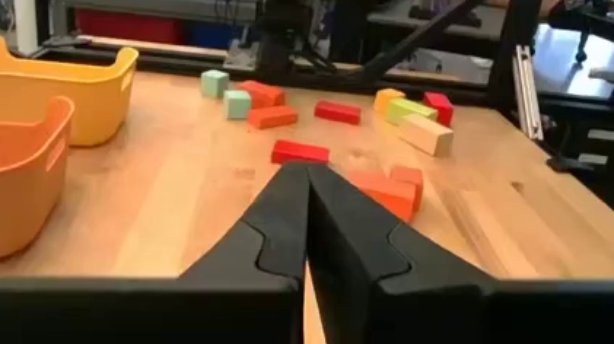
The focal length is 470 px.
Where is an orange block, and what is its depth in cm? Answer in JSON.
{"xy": [270, 117], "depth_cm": 54.4}
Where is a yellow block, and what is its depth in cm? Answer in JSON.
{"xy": [387, 95], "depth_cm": 64.7}
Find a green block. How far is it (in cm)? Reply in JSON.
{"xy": [236, 101], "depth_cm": 55.5}
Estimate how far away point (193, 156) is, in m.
0.467
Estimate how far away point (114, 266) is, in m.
0.321
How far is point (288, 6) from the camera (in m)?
0.679
